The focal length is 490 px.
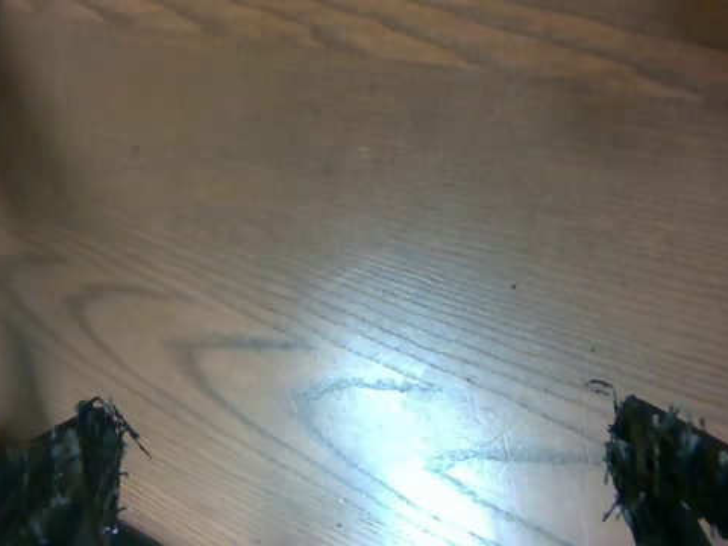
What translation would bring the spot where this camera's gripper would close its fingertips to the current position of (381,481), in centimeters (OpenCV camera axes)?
(1.3, 9.7, 21.5)

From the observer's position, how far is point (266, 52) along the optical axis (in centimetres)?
30.4

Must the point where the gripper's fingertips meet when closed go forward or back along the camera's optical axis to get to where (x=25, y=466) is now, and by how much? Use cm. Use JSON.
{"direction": "back", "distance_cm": 2.6}

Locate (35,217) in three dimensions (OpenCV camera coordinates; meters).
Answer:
(-0.265, -0.045, 0.389)

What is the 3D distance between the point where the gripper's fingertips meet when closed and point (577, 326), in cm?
20.2

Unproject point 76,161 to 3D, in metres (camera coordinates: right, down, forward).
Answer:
(-0.219, -0.085, 0.368)

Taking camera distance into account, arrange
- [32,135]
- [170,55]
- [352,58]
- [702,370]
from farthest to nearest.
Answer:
[32,135] > [170,55] > [352,58] > [702,370]

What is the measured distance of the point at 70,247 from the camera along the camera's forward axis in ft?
1.25

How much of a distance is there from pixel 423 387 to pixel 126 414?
241 mm

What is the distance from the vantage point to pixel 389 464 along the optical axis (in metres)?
0.31

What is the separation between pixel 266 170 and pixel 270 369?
131mm

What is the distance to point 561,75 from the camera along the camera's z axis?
0.821 feet

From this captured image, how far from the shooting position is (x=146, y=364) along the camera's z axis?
0.37 meters

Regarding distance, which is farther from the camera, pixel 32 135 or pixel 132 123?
pixel 32 135

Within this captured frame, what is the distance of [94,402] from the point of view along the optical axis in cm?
38.9

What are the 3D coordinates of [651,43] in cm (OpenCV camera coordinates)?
(13.7, -11.0, 23.6)

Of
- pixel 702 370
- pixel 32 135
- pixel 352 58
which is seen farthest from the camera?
pixel 32 135

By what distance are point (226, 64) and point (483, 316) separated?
0.23m

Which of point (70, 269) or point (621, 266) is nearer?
point (621, 266)

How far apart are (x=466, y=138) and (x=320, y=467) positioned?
0.23 m

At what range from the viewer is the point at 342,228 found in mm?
300

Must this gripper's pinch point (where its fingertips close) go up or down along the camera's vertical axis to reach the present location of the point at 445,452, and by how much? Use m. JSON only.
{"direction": "down", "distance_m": 0.072}

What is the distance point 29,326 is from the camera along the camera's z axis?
406 mm

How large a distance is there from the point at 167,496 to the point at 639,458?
1.237ft

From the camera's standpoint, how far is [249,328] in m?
0.33

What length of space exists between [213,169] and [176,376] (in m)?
0.15

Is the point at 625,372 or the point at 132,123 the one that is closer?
the point at 625,372
